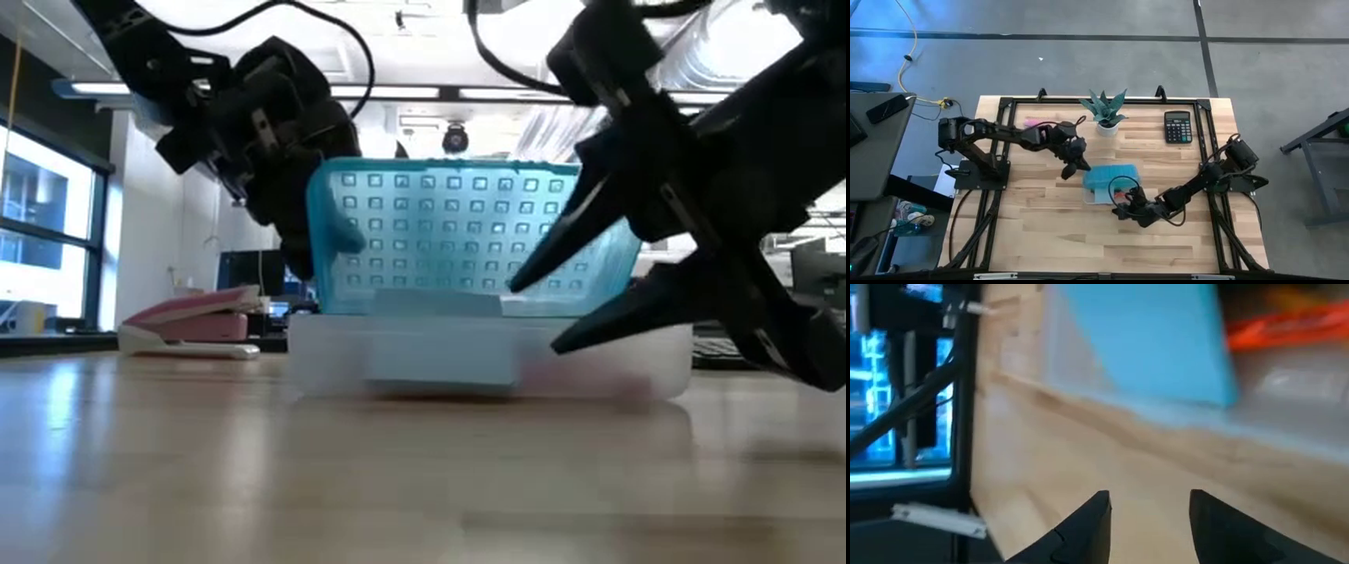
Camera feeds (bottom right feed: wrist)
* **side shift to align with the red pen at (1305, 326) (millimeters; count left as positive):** -51
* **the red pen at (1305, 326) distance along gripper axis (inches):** 0.6
